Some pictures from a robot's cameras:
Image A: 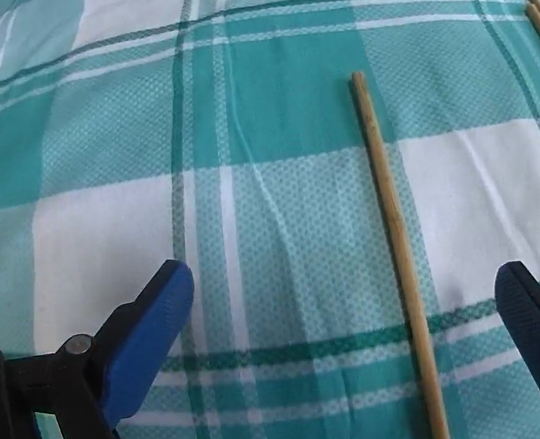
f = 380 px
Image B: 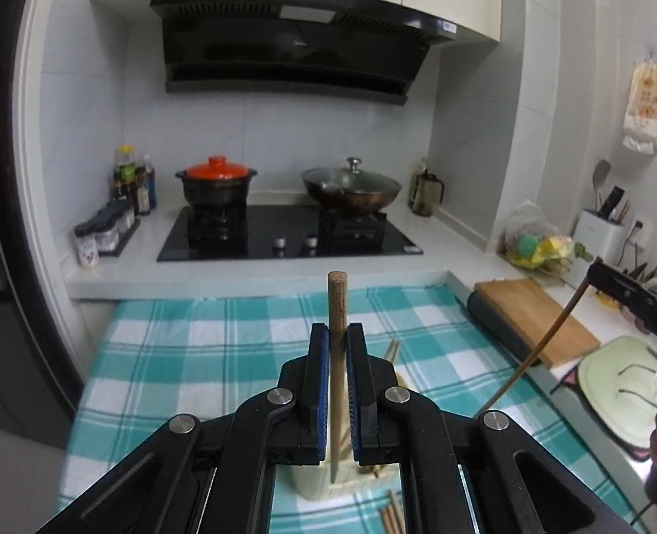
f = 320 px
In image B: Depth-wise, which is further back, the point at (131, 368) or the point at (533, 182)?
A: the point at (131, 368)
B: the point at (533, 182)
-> B
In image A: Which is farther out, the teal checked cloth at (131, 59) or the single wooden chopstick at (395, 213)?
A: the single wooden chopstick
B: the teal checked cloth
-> B
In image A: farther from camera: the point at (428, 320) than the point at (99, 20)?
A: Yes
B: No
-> B
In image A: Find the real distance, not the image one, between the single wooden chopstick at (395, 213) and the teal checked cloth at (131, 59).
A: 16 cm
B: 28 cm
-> A
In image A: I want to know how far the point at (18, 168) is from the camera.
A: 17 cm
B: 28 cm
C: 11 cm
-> A
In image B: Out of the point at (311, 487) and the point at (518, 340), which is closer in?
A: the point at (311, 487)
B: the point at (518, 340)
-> A
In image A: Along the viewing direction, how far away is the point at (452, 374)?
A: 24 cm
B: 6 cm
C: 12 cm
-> C
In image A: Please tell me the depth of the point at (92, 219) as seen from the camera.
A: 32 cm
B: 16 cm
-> B
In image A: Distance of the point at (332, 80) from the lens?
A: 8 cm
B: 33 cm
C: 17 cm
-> C
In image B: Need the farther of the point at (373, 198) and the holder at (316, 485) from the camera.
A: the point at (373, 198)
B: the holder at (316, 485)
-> A
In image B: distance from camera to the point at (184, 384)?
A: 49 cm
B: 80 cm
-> A
